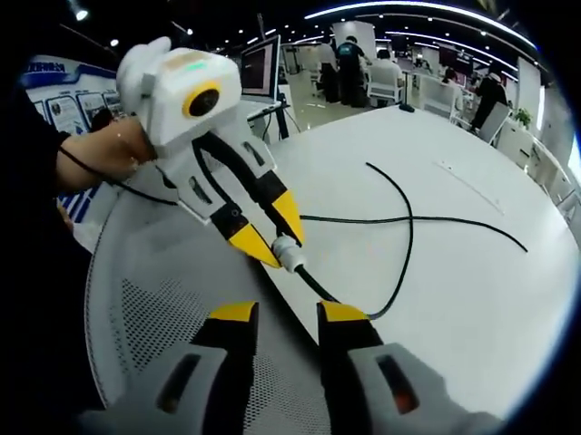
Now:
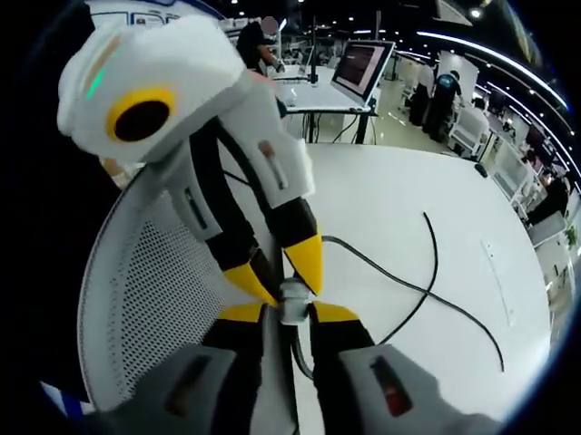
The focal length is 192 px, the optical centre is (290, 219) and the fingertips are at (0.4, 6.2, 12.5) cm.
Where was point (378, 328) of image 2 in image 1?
[384, 278]
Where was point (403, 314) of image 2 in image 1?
[402, 246]
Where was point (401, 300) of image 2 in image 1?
[390, 235]
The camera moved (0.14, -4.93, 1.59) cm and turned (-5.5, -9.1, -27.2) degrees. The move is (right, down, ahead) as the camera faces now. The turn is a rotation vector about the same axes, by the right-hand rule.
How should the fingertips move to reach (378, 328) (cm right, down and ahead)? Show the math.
Match in image 1: (384, 278)
Lens distortion: too large to triangulate
Depth by eye ≈ 24.7 cm
Right of the camera ≈ 13.9 cm
Down from the camera ≈ 17.4 cm
From the fingertips = (right, down, depth) − fingertips = (13.9, 17.4, 24.7) − (0.4, 6.2, 12.5) = (13.5, 11.2, 12.2) cm
Between the fingers? no
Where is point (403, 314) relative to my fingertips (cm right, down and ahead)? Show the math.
Match in image 1: (402, 246)
Lens distortion: too large to triangulate
Depth by eye ≈ 25.8 cm
Right of the camera ≈ 19.3 cm
Down from the camera ≈ 16.2 cm
From the fingertips = (right, down, depth) − fingertips = (19.3, 16.2, 25.8) − (0.4, 6.2, 12.5) = (18.9, 10.0, 13.3) cm
Between the fingers? no
